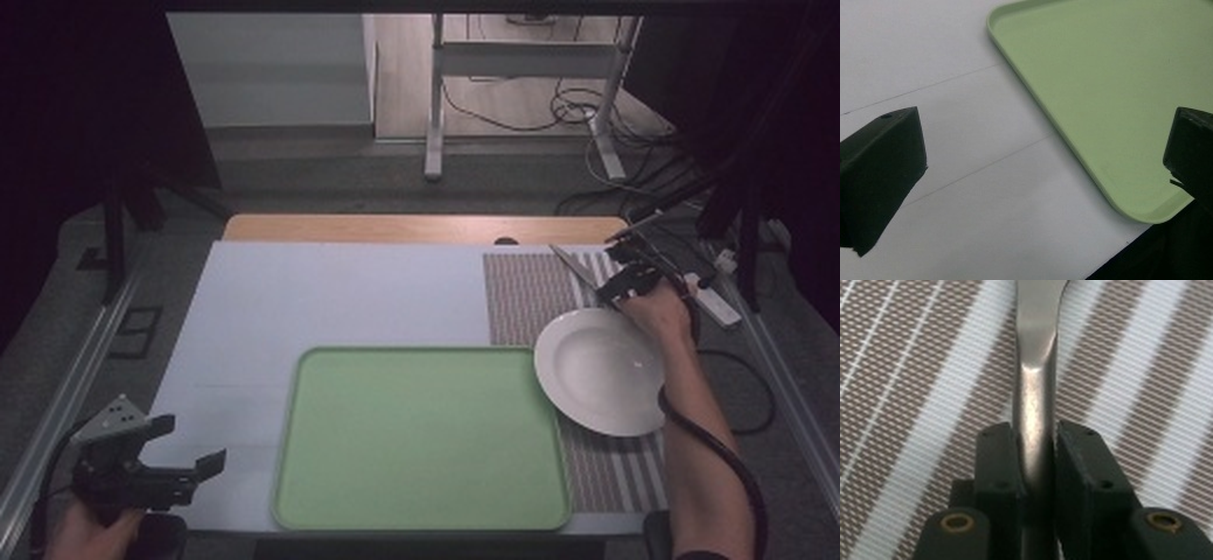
- lens-to-knife at pixel column 1038, row 320 distance: 9.9cm
- camera depth of the spot at column 840, row 456: 11.8cm
- true distance the knife at pixel column 1038, row 320 to the spot at column 840, row 456: 7.0cm
- distance the spot at column 1051, row 506 to the spot at column 1011, row 502: 2.1cm
- camera-to-spot at column 943, row 549 distance: 6.2cm
- the spot at column 897, row 454 / the spot at column 943, row 549 distance: 6.3cm
- lens-to-spot at column 1210, row 318 distance: 13.0cm
